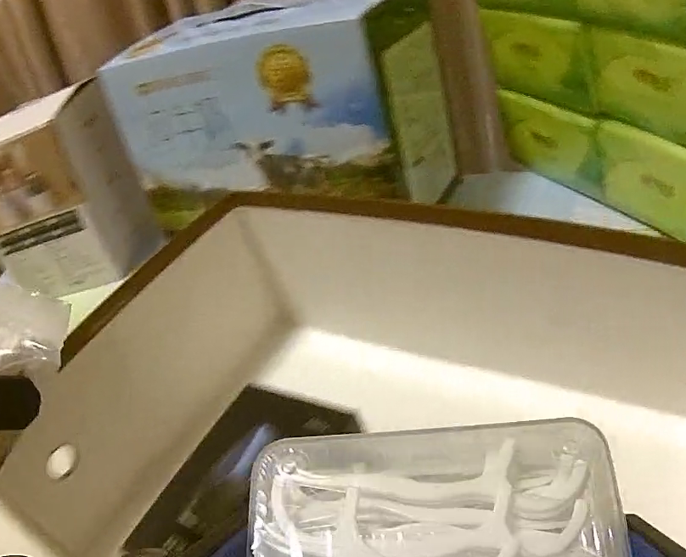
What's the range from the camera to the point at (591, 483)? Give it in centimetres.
11 centimetres
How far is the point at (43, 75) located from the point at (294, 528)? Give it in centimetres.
167 centimetres
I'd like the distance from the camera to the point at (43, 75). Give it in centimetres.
147 centimetres
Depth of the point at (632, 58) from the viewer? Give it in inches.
15 inches
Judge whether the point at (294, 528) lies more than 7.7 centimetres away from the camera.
Yes
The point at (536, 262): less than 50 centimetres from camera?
Yes
